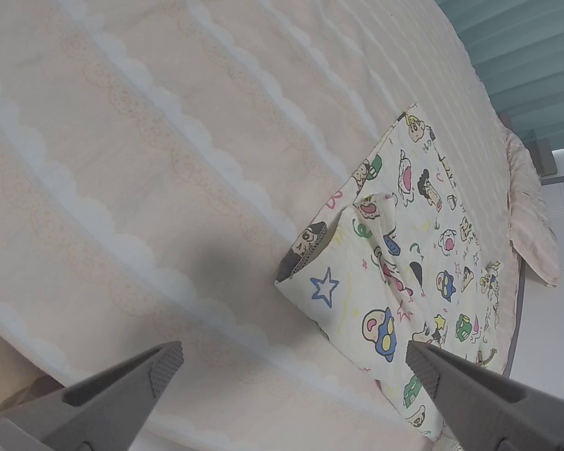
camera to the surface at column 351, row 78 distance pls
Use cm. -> It's 23 cm away.
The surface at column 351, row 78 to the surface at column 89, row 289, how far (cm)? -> Around 29 cm.
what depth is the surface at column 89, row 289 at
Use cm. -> Approximately 10 cm.
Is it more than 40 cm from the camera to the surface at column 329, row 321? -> no
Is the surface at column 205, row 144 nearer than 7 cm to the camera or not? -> no
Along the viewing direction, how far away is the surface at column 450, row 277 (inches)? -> 12 in or so.
